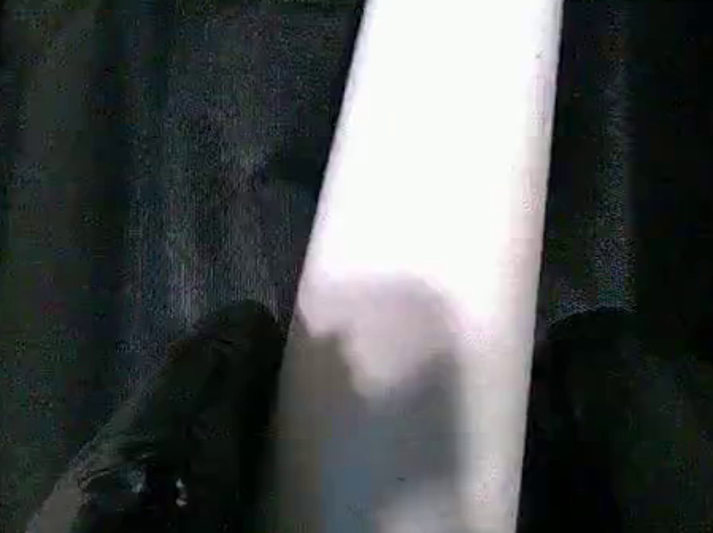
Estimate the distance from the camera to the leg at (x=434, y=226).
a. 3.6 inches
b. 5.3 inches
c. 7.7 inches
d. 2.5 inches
a
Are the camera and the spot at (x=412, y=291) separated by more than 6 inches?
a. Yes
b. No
b
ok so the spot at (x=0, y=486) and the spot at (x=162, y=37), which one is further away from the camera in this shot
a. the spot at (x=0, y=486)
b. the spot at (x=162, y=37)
b
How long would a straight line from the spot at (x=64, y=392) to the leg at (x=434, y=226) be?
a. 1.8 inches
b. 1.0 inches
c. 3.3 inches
c
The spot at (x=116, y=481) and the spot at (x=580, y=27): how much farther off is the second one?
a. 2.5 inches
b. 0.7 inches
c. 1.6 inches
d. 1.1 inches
a
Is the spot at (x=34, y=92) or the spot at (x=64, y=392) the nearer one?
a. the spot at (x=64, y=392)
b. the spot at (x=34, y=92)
a
